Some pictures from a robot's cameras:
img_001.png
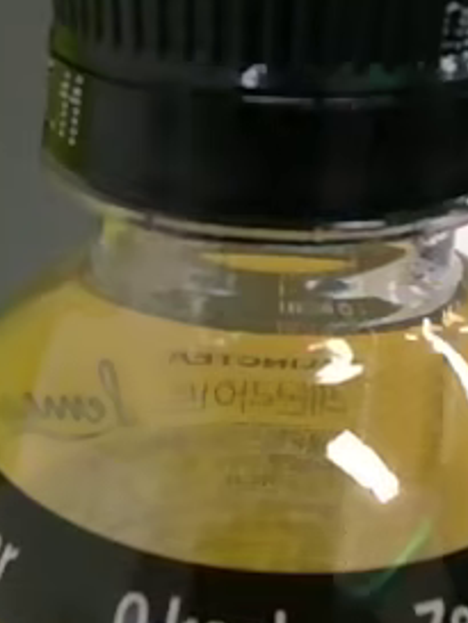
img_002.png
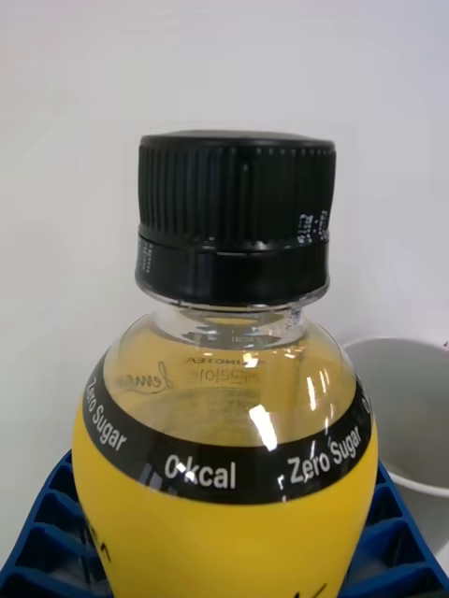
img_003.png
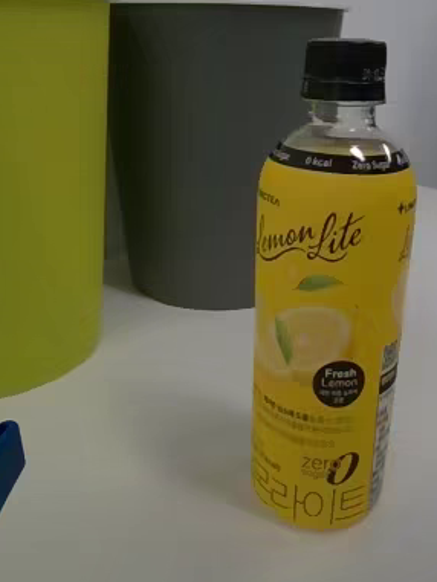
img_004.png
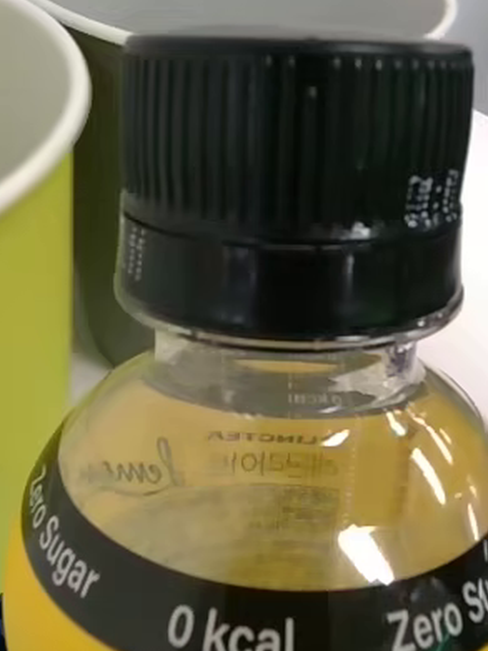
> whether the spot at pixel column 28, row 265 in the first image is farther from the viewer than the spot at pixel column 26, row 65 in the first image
yes
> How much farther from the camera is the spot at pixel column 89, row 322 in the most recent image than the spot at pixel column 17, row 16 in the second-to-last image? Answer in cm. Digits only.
12.9
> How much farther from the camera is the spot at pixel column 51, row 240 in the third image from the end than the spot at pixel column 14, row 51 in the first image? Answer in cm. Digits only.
10.4
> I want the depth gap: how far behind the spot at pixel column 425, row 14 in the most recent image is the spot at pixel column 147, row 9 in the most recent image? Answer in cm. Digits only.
6.0
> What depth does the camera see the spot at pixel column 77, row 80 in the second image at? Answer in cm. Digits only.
30.3
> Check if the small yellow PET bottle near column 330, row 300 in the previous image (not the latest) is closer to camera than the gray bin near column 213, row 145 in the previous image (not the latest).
yes
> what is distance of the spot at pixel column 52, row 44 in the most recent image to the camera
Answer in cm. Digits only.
22.7
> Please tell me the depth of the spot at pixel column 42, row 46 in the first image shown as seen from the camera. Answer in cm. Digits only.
24.2
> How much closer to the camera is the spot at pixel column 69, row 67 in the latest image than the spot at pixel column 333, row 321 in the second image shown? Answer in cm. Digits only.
23.8
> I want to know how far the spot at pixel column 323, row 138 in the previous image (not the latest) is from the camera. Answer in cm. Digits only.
21.6
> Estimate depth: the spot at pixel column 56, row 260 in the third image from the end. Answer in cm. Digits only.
35.3
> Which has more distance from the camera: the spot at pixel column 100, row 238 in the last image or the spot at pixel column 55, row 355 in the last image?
spot at pixel column 100, row 238 in the last image
